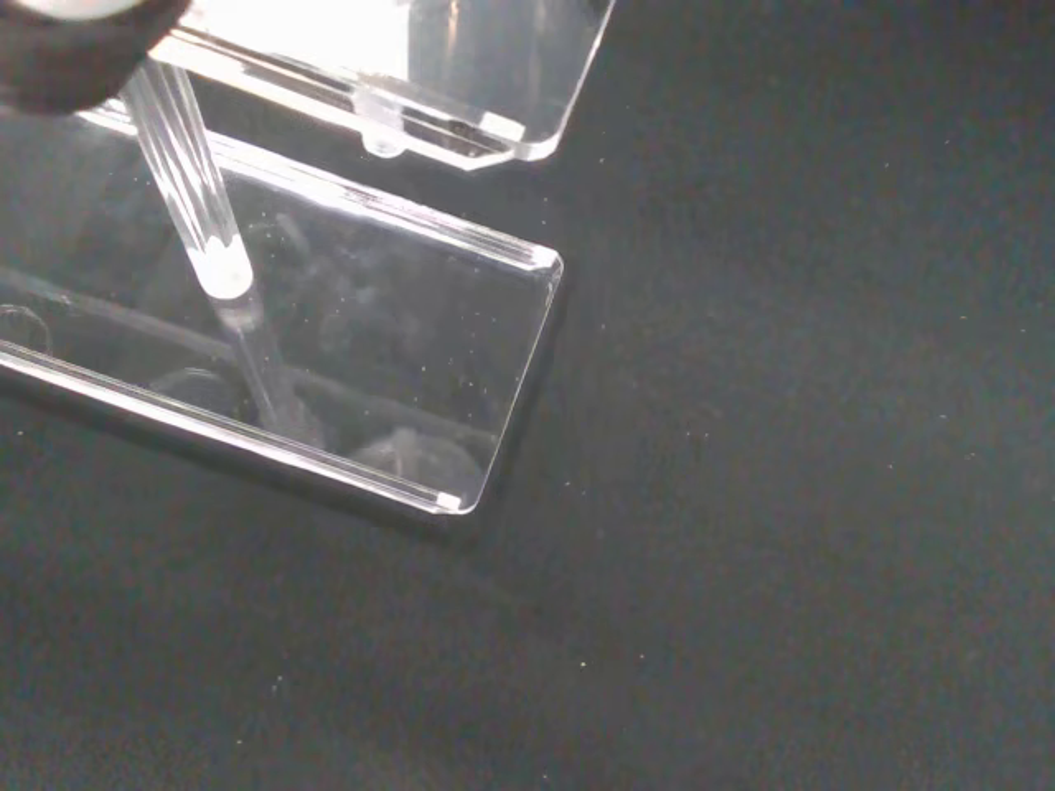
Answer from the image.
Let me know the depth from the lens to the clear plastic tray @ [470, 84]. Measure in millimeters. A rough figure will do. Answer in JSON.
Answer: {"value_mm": 151}
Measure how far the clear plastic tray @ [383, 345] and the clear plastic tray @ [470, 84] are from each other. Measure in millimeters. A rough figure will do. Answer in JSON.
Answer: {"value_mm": 179}
